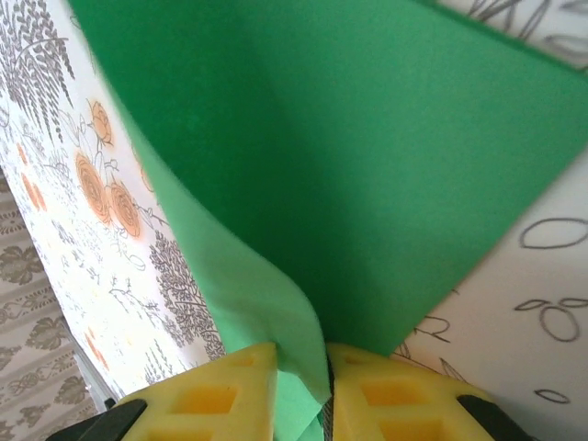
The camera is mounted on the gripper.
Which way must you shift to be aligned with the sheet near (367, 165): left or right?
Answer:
Right.
